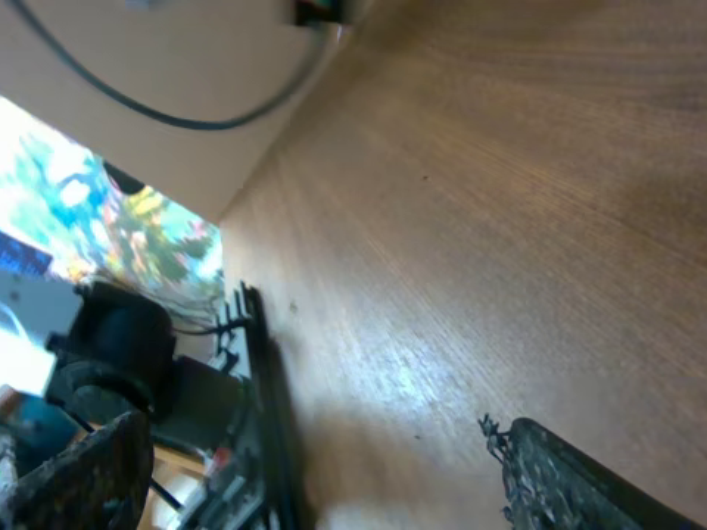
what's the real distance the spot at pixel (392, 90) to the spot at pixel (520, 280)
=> Approximately 13.6 in.
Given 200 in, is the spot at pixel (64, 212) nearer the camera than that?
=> Yep.
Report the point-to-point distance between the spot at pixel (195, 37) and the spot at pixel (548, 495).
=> Approximately 32.1 in.
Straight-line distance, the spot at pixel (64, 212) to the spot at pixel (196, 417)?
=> Approximately 81.7 in.
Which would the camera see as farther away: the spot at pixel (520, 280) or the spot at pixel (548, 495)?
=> The spot at pixel (520, 280).
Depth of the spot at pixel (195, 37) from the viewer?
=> Approximately 29.0 in.
